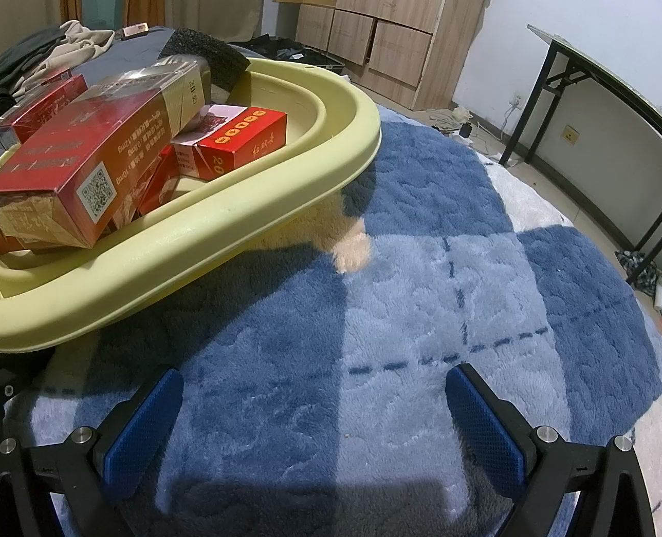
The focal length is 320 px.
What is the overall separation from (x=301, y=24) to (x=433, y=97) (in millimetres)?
1031

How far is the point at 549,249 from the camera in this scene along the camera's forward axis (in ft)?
0.460

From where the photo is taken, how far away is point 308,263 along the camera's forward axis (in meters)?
0.119

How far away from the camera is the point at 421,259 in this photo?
12.6 cm

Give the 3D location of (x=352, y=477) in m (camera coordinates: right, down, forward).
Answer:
(0.007, 0.059, 0.076)

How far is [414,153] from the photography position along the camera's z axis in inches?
7.02

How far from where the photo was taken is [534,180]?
4.254 feet

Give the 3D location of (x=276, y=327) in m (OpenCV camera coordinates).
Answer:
(-0.018, 0.019, 0.103)

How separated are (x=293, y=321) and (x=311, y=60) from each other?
5.905 ft

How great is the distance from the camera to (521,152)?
1.449 m

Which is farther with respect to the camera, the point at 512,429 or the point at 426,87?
the point at 426,87

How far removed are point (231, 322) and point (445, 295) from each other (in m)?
0.079

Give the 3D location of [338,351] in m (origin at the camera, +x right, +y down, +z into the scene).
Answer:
(0.003, 0.027, 0.100)

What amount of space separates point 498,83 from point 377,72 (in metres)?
0.696

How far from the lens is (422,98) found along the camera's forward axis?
1.476m

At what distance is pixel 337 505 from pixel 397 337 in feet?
0.191

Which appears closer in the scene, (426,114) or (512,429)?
(512,429)

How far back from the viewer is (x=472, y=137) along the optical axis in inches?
55.80

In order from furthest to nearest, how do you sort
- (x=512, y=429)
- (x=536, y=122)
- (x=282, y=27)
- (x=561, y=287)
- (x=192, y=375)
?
(x=282, y=27), (x=536, y=122), (x=561, y=287), (x=192, y=375), (x=512, y=429)

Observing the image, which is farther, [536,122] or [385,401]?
[536,122]

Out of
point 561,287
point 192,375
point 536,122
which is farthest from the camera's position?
point 536,122

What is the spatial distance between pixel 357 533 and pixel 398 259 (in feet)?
0.324

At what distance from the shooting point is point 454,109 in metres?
1.629
